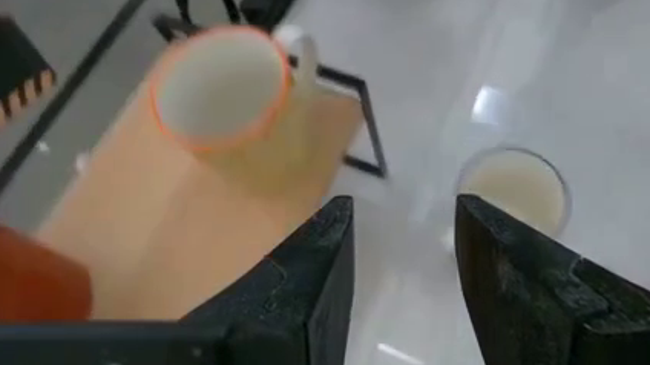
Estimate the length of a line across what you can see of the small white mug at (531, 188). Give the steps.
Physical span ≈ 8.4 cm
Opposite edges: (469, 159), (569, 206)
Apparent span = √((569 − 469)² + (206 − 159)²) = 110 px
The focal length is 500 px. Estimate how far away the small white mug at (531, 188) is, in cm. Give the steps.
Depth = focal length × physical span / apparent span = 500 × 8.4 / 110 = 38.2 cm
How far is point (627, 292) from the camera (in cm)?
6.3
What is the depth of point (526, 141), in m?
0.519
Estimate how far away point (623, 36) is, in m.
0.559
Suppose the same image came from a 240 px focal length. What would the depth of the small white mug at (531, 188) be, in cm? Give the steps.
Depth = focal length × physical span / apparent span = 240 × 8.4 / 110 = 18.3 cm
